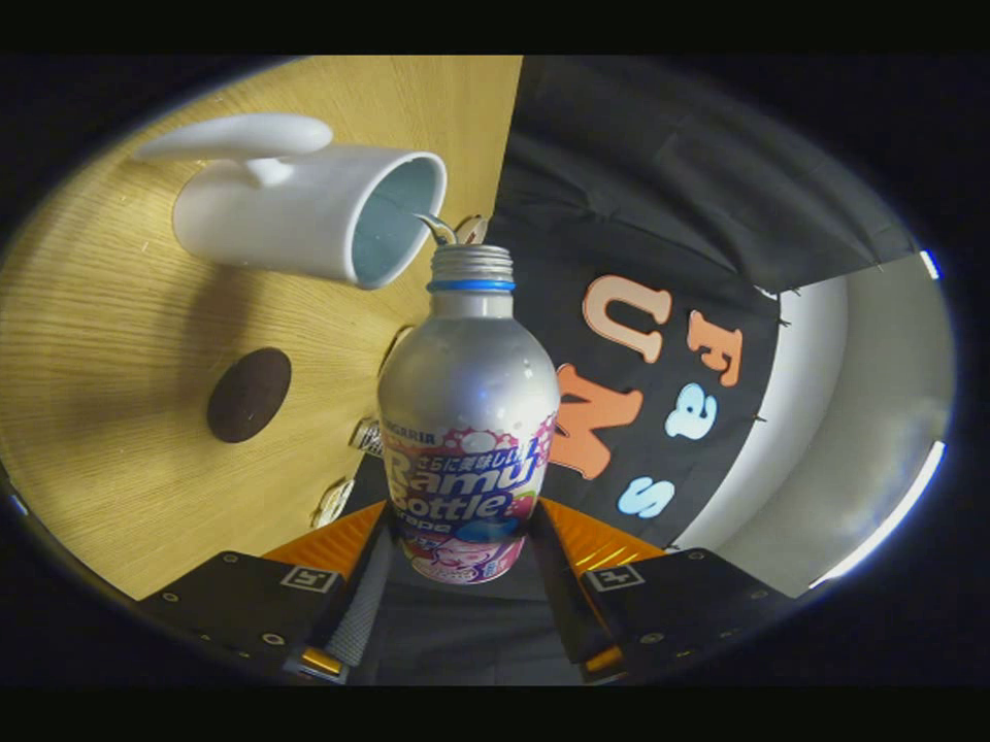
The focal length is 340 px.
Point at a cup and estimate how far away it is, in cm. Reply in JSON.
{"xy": [301, 204], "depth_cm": 9.0}
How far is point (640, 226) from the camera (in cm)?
73.3
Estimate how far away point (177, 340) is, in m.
0.127
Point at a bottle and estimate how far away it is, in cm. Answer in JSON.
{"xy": [466, 388], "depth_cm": 9.2}
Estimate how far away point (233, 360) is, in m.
0.183
